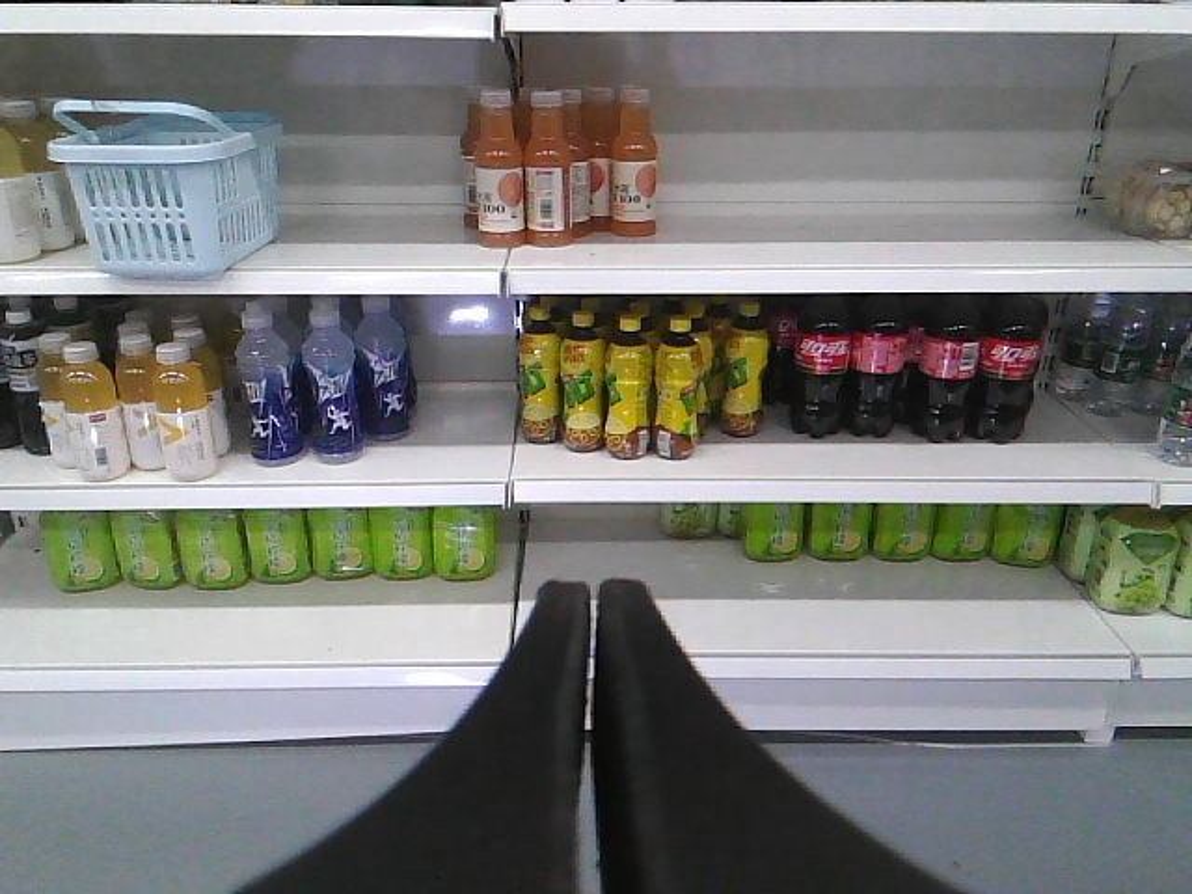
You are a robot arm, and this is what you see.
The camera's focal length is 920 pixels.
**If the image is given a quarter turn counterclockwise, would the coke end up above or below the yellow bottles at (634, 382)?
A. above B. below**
A.

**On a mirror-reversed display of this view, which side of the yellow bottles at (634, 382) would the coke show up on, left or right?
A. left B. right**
A.

